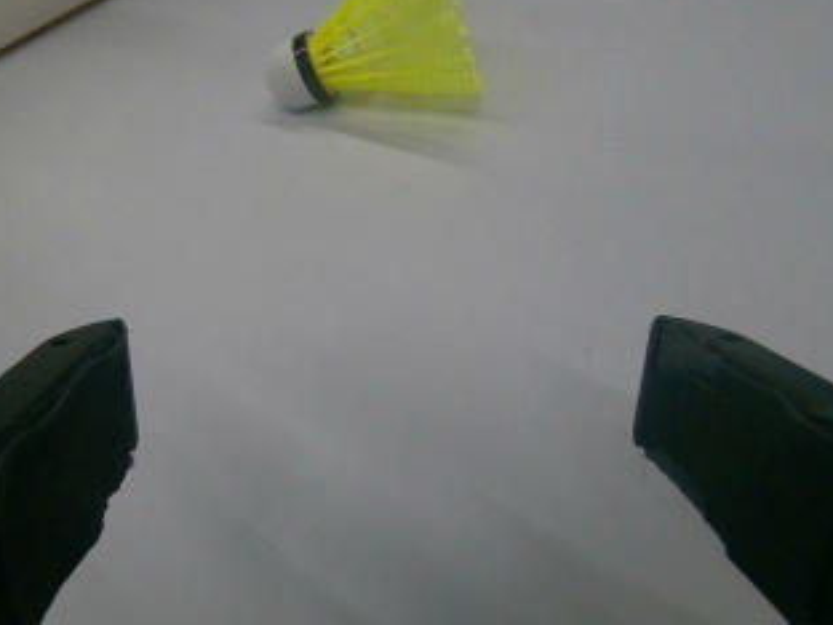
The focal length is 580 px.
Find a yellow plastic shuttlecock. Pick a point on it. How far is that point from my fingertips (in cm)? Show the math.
Where the fingertips would meet: pixel (381, 338), depth ≈ 11.2 cm
Yellow plastic shuttlecock: pixel (388, 44), depth ≈ 20.8 cm
Forward = object depth - fingertip depth = 20.8 - 11.2 = 9.6 cm
Right of the fingertips ≈ 1.0 cm
Down from the fingertips ≈ -10.0 cm
Total distance = sqrt(forward^2 + right^2 + down^2) = sqrt(9.6^2 + 1.0^2 + (-10.0)^2) = 13.9 cm
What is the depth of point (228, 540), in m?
0.13
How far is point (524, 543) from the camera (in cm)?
11.9
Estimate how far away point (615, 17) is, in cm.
25.3
